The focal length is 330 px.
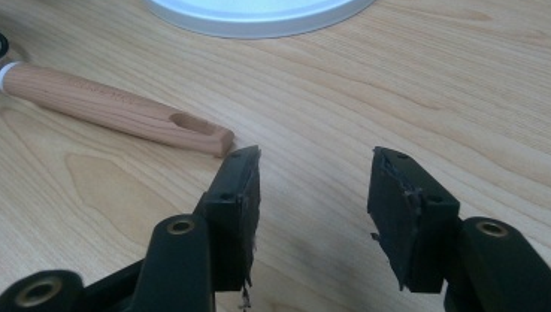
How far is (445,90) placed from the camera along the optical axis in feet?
0.576

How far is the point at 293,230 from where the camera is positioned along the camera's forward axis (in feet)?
0.452

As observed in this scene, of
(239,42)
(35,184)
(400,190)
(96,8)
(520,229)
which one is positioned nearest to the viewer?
(400,190)

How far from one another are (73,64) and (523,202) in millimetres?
254

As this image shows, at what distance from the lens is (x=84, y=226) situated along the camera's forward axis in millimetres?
144

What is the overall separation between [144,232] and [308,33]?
0.150 m

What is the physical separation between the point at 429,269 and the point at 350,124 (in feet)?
0.328

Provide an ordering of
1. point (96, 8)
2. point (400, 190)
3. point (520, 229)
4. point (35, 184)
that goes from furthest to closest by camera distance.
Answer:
point (96, 8) > point (35, 184) > point (520, 229) > point (400, 190)

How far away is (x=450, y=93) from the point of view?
0.571 feet

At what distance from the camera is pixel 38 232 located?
0.144 metres

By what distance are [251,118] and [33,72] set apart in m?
0.112

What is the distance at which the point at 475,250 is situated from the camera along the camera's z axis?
61 mm

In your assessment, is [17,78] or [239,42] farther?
[239,42]

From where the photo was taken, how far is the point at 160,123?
0.152 metres

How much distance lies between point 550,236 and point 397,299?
7.1 cm

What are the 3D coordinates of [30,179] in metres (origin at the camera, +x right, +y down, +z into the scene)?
(-0.119, 0.012, 0.159)

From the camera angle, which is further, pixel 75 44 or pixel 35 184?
pixel 75 44

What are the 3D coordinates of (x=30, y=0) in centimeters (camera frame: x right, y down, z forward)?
(-18.0, -11.4, 24.3)

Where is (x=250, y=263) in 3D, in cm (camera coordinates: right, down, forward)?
(-0.6, 2.8, 8.3)

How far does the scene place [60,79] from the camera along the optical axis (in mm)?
164

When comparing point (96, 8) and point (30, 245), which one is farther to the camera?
point (96, 8)

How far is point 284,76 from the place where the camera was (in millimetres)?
187

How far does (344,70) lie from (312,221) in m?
0.094
